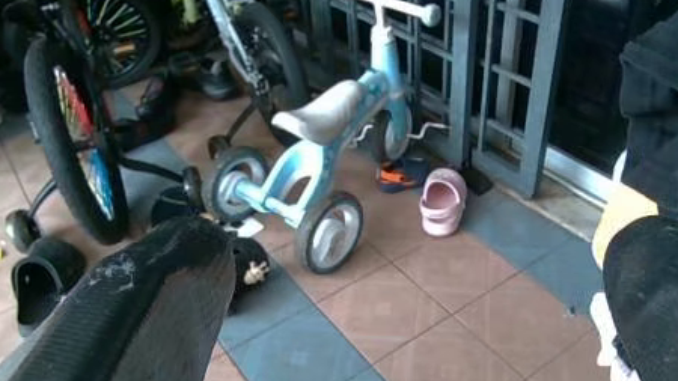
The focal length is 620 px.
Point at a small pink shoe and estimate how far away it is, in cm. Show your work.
Pixel: (440, 199)
Edge pixels: (434, 237), (450, 169)
Size in pixels = √((450 - 434)² + (237 - 169)²) = 70 px
Actual size ≈ 16.1 cm
Depth = focal length × actual size / size in pixels = 620 × 16.1 / 70 = 142.6 cm
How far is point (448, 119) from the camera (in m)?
1.467
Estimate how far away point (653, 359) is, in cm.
8.8
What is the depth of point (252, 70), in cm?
152.4
